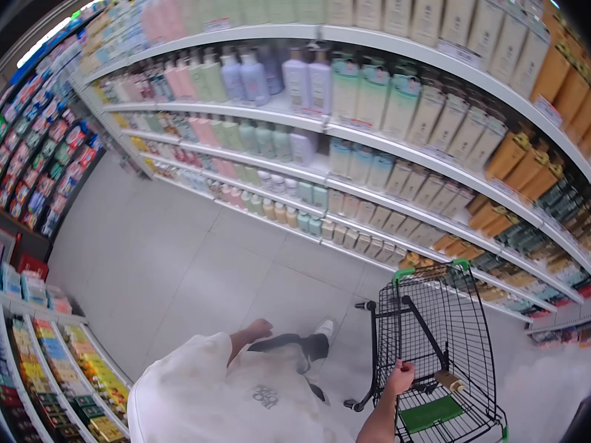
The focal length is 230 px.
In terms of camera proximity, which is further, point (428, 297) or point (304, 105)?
point (428, 297)

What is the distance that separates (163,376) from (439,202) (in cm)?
93.3

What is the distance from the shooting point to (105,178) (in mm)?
2034

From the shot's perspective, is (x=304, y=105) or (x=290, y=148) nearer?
(x=304, y=105)

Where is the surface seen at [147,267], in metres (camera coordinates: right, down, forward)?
(-1.293, 0.395, 1.651)

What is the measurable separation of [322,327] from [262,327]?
77.8 centimetres

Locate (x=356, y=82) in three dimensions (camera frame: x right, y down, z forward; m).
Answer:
(0.172, -0.389, 0.532)

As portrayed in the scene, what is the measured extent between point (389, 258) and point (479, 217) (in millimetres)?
622

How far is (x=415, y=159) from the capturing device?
2.107ft

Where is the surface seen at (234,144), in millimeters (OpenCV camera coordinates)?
(-290, -374, 1022)

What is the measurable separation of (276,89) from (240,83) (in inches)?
5.86

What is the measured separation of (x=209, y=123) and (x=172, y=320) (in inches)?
59.52

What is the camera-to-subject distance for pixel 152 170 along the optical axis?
1.979m

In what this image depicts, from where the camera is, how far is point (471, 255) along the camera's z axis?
927mm

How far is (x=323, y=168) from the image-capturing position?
94.7 cm

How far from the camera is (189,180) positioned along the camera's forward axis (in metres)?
1.687

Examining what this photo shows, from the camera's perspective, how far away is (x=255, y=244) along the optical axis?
5.549 feet

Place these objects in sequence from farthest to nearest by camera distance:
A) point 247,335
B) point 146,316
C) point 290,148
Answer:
point 146,316, point 290,148, point 247,335

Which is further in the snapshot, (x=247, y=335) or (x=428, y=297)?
(x=428, y=297)

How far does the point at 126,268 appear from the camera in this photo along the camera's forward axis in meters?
1.646

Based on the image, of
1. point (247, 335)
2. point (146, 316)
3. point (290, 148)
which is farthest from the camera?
point (146, 316)

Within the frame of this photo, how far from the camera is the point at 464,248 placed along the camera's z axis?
904 mm

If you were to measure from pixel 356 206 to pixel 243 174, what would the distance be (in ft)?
2.240
